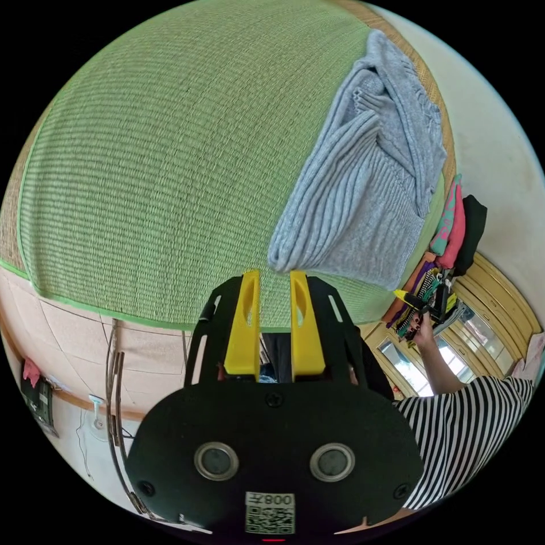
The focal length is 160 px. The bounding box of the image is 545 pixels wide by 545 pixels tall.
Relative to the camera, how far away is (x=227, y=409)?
0.04 metres

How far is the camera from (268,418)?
40 mm

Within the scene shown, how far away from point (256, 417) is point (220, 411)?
0.042 feet

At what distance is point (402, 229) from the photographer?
286 millimetres

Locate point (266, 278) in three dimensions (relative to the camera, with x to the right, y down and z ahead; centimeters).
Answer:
(-1.0, 1.0, 25.7)

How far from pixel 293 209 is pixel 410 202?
292mm

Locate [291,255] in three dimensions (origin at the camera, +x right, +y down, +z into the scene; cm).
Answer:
(2.6, -2.3, 22.4)

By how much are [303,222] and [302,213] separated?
0.040 feet

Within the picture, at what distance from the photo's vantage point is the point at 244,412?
0.04 metres

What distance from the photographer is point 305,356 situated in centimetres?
6.5

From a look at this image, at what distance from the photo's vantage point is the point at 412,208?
0.27 meters

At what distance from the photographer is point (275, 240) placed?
0.22 metres

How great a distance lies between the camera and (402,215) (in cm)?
26.3

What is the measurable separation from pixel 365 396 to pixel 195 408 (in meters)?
0.06

